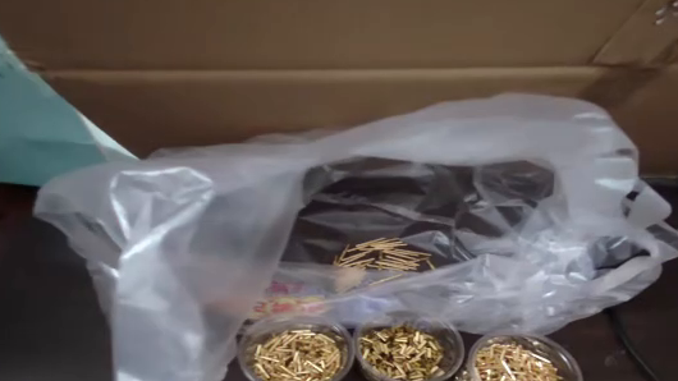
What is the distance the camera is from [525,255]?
31.2 centimetres

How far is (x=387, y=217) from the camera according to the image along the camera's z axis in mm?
369

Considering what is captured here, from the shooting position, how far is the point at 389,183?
1.261ft

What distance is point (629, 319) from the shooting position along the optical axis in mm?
315

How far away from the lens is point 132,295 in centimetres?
12.6

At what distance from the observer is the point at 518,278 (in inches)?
11.28

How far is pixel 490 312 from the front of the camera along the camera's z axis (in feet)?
0.887

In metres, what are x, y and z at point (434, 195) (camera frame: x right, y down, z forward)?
(0.085, 0.008, 0.387)

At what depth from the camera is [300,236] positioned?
1.145 ft

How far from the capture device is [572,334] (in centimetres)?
29.7
